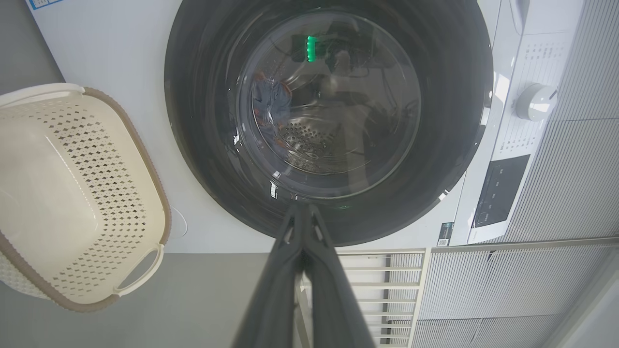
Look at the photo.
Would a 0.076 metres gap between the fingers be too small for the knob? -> No
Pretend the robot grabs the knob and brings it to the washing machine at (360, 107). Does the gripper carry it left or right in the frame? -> Left
